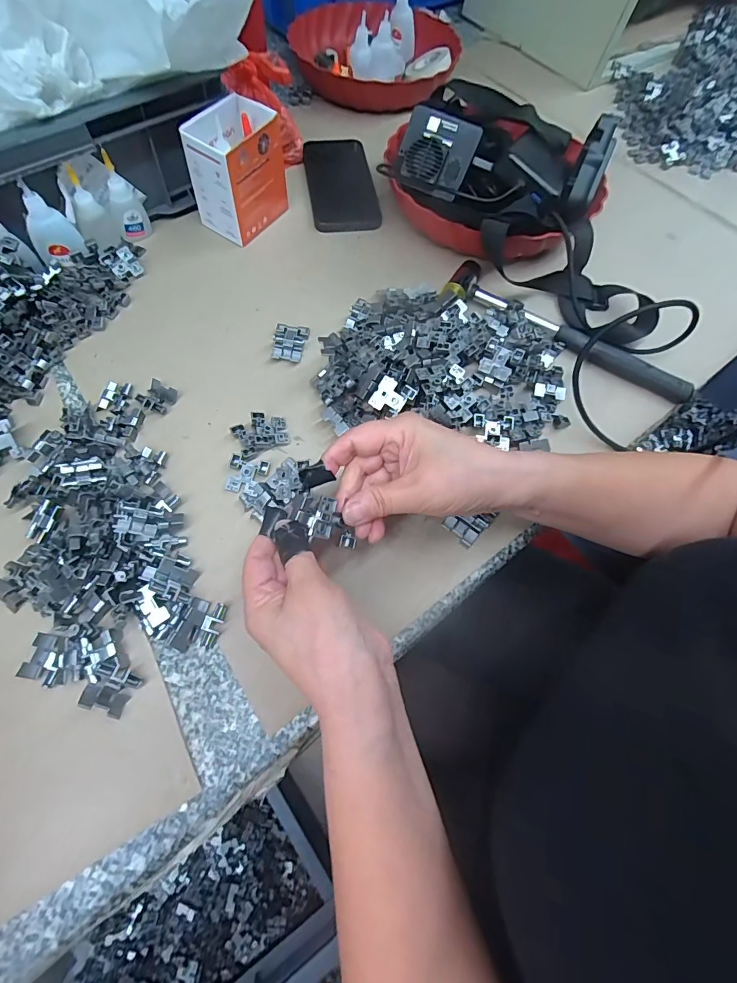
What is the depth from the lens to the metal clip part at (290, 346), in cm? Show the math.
Edges: (293, 325), (288, 362)
Actual size parallel to the image plane ≈ 3.6 cm
Size in the image = √((293 − 288)² + (362 − 325)²) = 37 px
Focal length ≈ 430 px
Depth = focal length × actual size ÷ size in the image = 430 × 3.6 ÷ 37 = 41.8 cm
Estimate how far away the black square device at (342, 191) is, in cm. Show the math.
Edges: (342, 139), (342, 233)
Actual size parallel to the image plane ≈ 11.9 cm
Size in the image = 233 − 139 = 94 px
Depth = focal length × actual size ÷ size in the image = 430 × 11.9 ÷ 94 = 54.4 cm
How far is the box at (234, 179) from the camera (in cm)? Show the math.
Edges: (222, 98), (256, 237)
Actual size parallel to the image plane ≈ 15.7 cm
Size in the image = √((256 − 222)² + (237 − 98)²) = 143 px
Depth = focal length × actual size ÷ size in the image = 430 × 15.7 ÷ 143 = 47.2 cm
